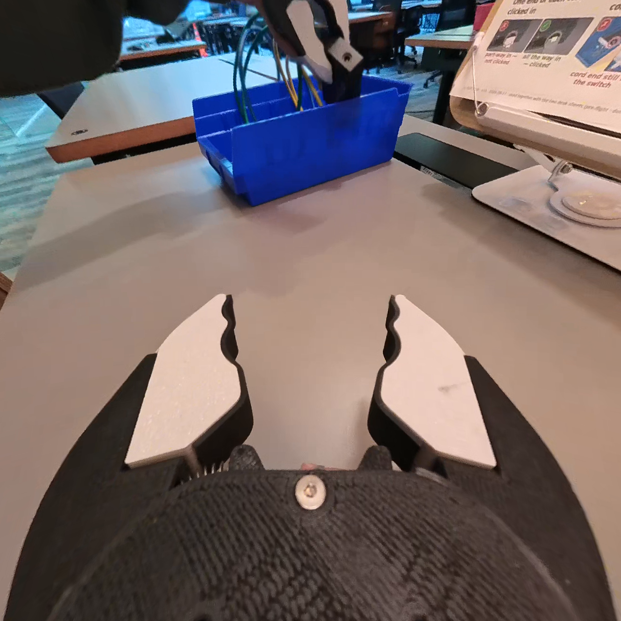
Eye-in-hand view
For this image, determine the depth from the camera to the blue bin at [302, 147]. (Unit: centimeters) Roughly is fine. roughly 36cm
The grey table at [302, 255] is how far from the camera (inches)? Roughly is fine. roughly 12in
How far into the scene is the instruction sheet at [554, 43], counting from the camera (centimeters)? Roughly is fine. roughly 23cm
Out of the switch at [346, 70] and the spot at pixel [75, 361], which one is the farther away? the switch at [346, 70]
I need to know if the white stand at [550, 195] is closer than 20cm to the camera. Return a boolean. false
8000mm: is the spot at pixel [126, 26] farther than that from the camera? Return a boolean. false
